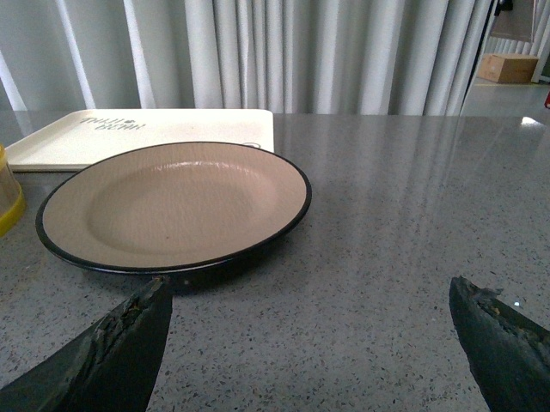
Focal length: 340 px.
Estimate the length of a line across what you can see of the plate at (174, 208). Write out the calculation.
Real size ≈ 21.2 cm
Edge pixels: (36, 219), (310, 197)
Size in the image = √((310 - 36)² + (219 - 197)²) = 275 px
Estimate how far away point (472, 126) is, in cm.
66.1
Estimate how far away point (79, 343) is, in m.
0.07
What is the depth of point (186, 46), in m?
0.68
